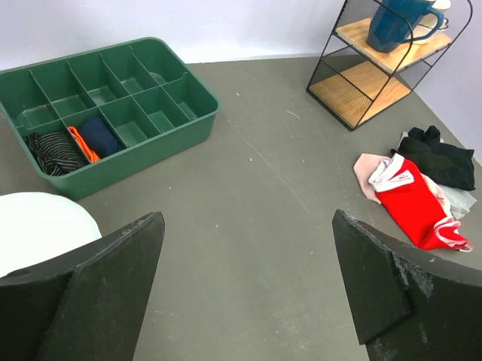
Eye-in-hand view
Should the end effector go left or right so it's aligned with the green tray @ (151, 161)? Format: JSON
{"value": "left"}

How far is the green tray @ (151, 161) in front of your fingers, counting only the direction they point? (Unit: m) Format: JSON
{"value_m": 0.275}

